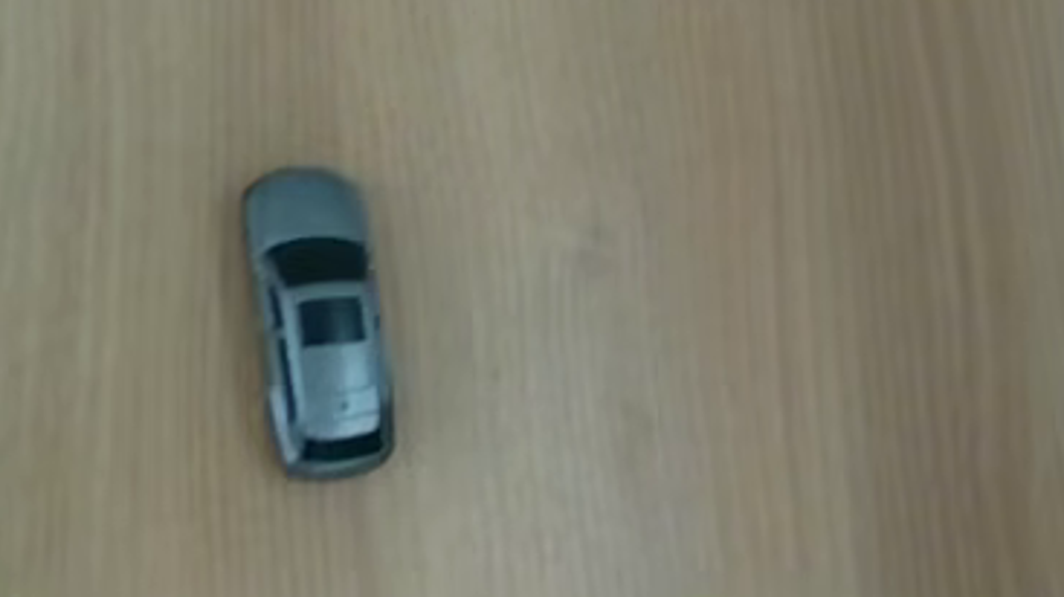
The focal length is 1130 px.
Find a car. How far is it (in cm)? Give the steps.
Position in the image: (308, 221)
Edges: (301, 170), (339, 477)
Size in pixels = sqrt((339 - 301)**2 + (477 - 170)**2) = 309 px
Actual size ~ 6.7 cm
Distance = focal length * actual size / size in pixels = 1130 * 6.7 / 309 = 24.5 cm
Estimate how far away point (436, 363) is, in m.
0.26
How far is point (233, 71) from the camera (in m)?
0.26
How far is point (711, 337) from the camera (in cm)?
28.1
